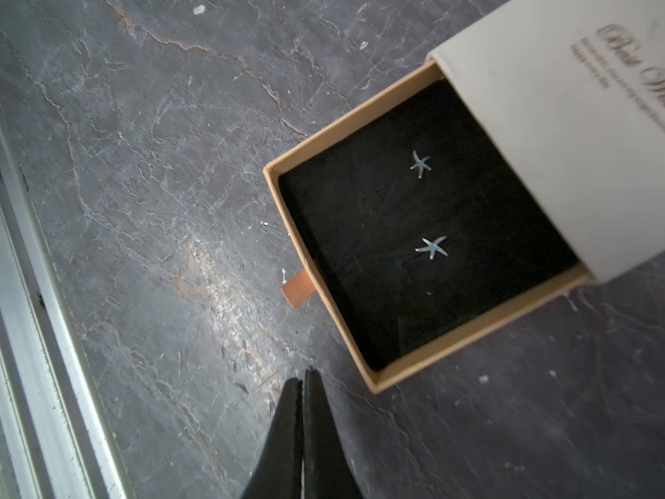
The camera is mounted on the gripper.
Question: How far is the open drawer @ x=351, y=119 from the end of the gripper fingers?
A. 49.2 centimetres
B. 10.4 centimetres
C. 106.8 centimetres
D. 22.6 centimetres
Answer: B.

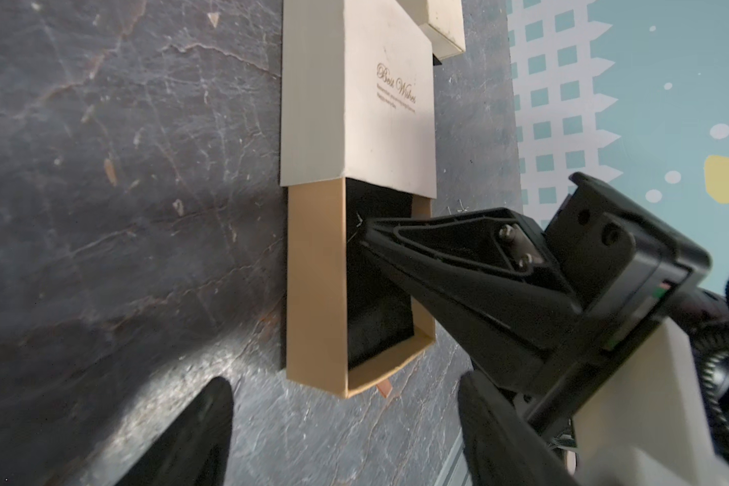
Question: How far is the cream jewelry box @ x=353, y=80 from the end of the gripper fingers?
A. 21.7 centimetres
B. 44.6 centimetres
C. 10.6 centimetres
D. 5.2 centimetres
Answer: C.

